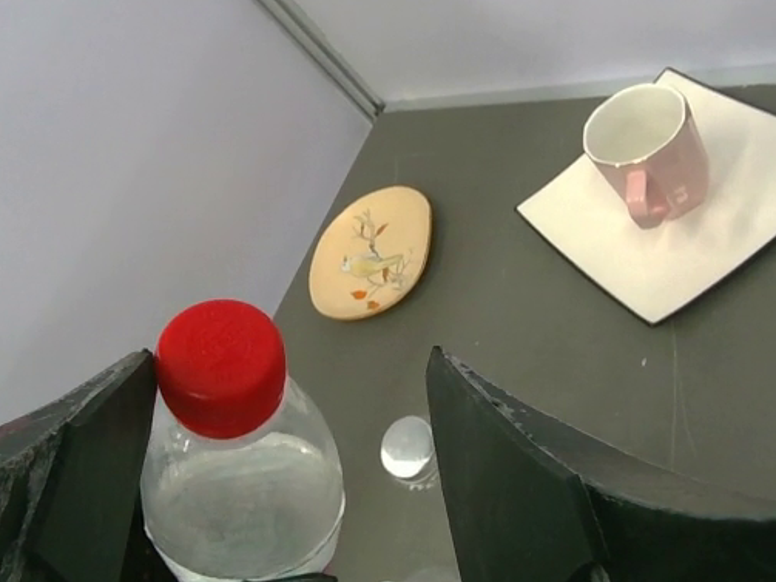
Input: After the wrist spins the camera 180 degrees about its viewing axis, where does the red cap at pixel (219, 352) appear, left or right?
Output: right
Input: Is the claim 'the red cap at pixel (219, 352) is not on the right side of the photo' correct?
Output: yes
